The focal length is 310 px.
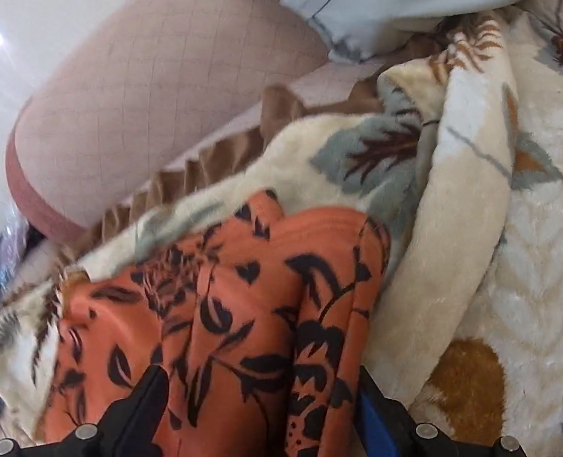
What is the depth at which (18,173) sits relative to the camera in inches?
14.21

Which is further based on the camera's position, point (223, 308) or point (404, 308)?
point (404, 308)

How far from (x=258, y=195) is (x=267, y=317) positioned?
101 millimetres

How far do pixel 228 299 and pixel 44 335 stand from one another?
1.213 feet

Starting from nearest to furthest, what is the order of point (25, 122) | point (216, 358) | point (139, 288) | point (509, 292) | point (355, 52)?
point (216, 358) → point (509, 292) → point (139, 288) → point (355, 52) → point (25, 122)

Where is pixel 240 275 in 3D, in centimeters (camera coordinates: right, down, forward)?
(-1.7, 1.9, 12.6)

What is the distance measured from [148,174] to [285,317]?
359mm

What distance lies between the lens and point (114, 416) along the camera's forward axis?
0.220 ft

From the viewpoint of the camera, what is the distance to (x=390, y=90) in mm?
213

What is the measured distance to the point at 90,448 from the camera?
0.170 feet

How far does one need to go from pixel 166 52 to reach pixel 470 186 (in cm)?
34.4

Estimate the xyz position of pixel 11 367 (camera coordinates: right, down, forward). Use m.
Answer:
(-0.439, 0.204, 0.323)

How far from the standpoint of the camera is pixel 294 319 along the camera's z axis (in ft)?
0.371

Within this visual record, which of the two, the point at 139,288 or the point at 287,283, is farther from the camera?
the point at 139,288

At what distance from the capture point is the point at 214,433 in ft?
0.294

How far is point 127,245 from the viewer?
0.952ft

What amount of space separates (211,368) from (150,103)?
346 mm

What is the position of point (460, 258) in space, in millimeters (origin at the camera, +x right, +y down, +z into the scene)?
(92, 11, 140)

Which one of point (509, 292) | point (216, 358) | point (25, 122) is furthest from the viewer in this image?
point (25, 122)

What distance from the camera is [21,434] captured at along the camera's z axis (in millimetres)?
235

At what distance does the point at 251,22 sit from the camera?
306 millimetres

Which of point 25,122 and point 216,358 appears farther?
point 25,122

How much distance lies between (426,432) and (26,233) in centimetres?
64.5
